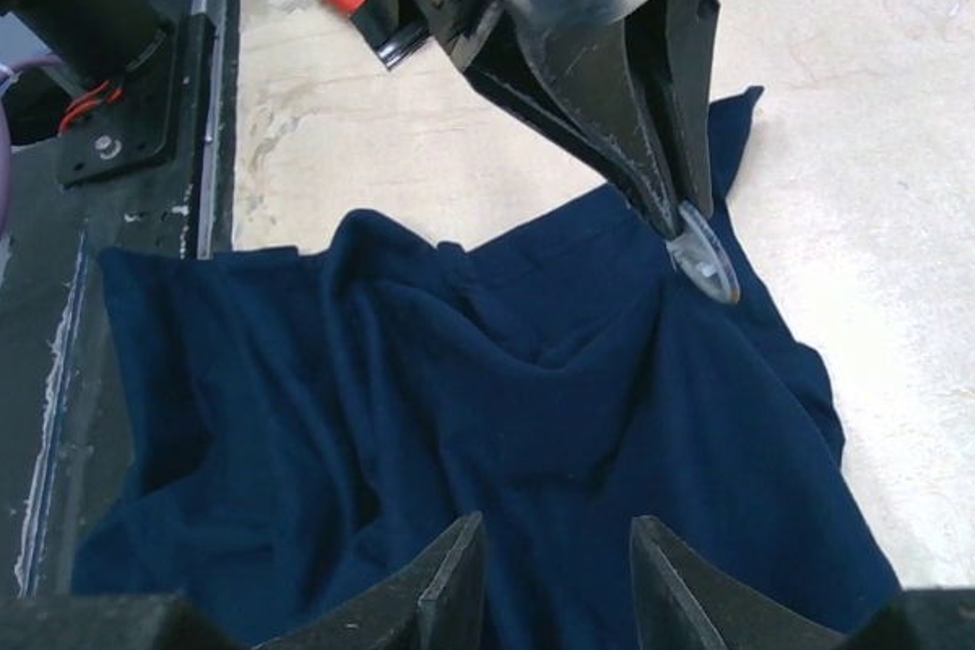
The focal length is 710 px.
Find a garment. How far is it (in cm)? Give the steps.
Pixel: (385, 384)
Edge pixels: (76, 562), (825, 377)
Span in the image = √((825 − 76)² + (562 − 377)²) = 772 px
Actual span ≈ 30.6 cm
Distance = focal length × actual span / span in the image = 710 × 30.6 / 772 = 28.1 cm
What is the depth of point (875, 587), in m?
0.190
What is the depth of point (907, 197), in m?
0.294
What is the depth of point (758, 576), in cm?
20.8
